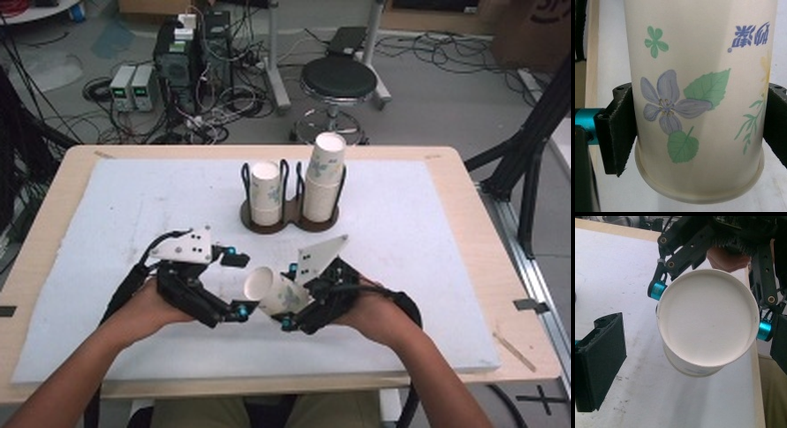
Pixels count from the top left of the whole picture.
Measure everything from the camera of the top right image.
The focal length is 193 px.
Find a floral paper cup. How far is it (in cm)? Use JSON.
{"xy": [698, 95], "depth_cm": 7.3}
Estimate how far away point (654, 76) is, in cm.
7.6
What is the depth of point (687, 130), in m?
0.078
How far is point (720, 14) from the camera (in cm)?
6.3
